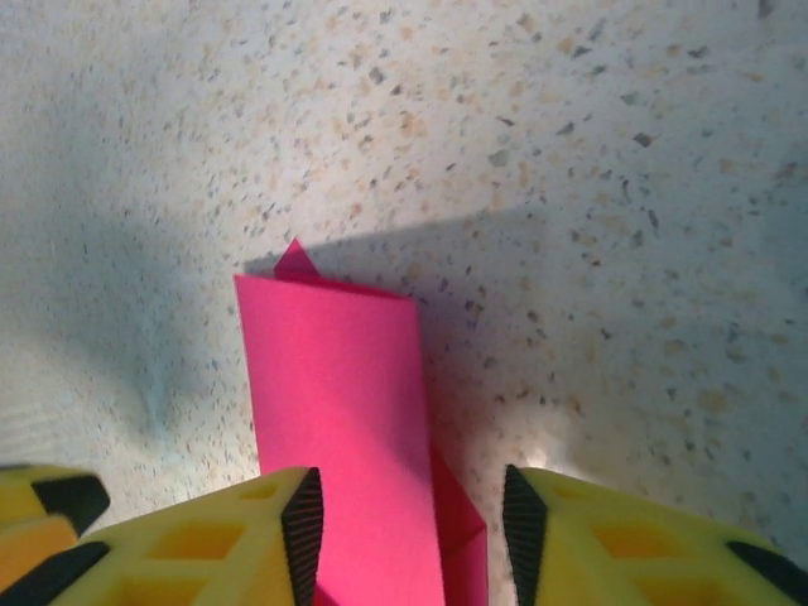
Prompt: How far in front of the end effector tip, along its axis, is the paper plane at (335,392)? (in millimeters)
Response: 39

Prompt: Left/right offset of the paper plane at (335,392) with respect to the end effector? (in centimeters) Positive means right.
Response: -2.0

